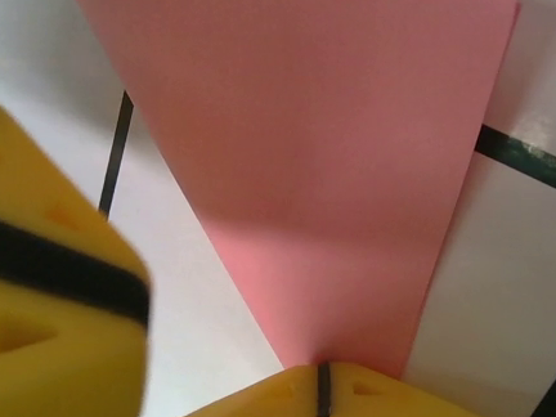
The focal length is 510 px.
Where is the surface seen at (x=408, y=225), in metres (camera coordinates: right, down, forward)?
(0.021, 0.003, 0.080)

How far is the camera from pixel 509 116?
2.75 inches

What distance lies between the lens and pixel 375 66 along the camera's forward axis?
77 millimetres

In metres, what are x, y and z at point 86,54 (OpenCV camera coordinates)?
(-0.044, -0.035, 0.120)

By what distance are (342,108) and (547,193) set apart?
33 mm

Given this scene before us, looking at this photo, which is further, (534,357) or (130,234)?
(130,234)

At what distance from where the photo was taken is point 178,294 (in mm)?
115

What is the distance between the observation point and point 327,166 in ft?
0.278

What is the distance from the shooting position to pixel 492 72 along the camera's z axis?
69 mm

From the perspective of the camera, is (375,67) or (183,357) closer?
(375,67)

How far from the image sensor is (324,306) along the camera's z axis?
0.090 m

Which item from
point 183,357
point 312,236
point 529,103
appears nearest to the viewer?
point 529,103

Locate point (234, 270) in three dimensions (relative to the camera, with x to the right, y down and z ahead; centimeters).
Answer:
(-0.8, 1.2, 10.2)

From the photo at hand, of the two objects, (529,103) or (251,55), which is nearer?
(529,103)

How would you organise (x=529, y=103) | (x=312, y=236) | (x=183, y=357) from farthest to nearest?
(x=183, y=357) → (x=312, y=236) → (x=529, y=103)

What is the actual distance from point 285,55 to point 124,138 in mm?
48

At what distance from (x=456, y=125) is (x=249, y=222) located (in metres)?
0.043

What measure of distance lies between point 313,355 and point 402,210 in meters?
0.033

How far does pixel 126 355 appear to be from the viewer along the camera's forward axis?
53 millimetres

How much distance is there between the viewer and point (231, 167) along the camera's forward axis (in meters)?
0.098

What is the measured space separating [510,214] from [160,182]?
7.2 centimetres

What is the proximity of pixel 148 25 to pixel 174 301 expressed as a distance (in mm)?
58

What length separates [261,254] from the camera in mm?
97
